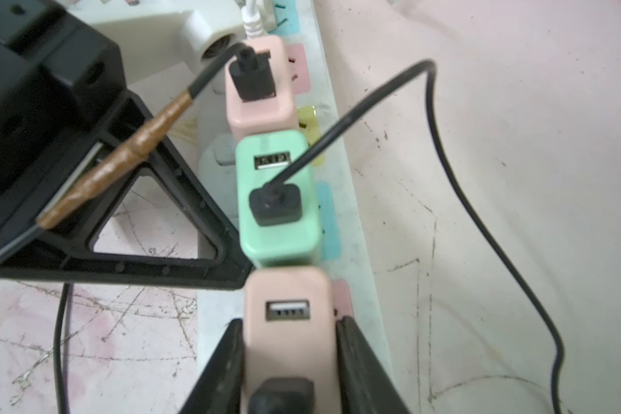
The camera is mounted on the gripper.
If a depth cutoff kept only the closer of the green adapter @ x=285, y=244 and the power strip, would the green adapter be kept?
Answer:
yes
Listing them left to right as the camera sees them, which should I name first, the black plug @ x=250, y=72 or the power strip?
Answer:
the black plug
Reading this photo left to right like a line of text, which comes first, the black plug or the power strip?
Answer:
the black plug
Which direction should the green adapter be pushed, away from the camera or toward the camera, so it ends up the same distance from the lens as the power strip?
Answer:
away from the camera
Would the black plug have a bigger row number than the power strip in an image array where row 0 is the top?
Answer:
no
